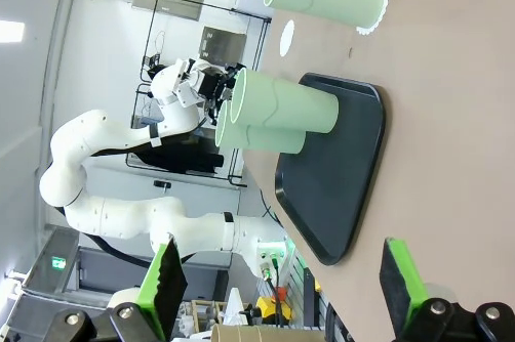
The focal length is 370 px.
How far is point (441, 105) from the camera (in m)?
0.358
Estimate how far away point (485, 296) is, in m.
0.260
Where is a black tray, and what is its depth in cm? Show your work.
Position in the image: (323, 181)
Edges: (306, 240), (349, 80)
Apparent size = √((349 - 306)² + (240 - 80)²) = 166 px
Physical size ≈ 26.5 cm
Depth = focal length × physical size / apparent size = 370 × 26.5 / 166 = 59.1 cm
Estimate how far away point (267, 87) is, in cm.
53.5
